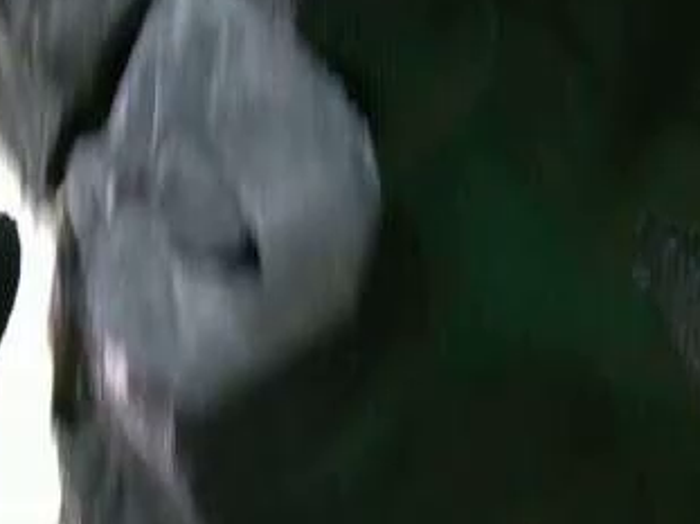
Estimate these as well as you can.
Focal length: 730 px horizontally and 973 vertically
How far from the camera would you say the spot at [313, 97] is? 5.1 inches
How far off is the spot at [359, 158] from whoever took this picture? 5.2 inches
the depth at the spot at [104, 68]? 5.6 inches
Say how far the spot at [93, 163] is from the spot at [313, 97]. 1.7 inches
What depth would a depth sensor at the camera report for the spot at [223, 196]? 5.1 inches
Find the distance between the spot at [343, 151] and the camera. 5.1 inches
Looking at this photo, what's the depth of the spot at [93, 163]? 5.2 inches
